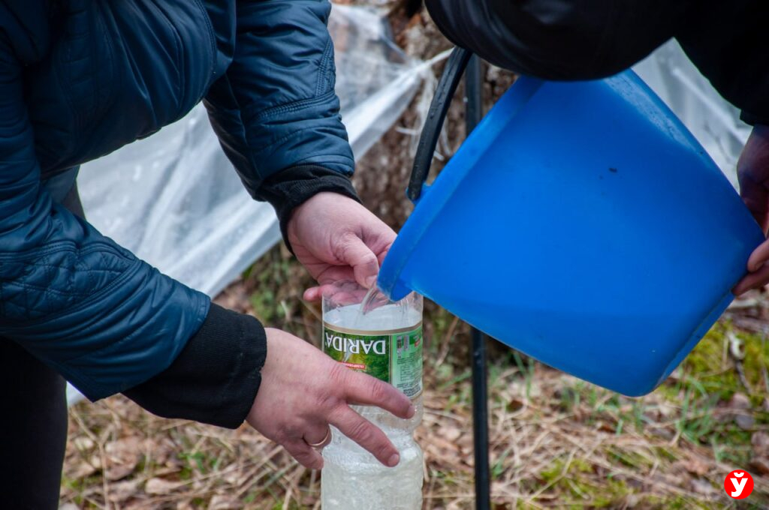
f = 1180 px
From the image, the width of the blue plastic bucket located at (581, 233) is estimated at twenty-nine centimetres.
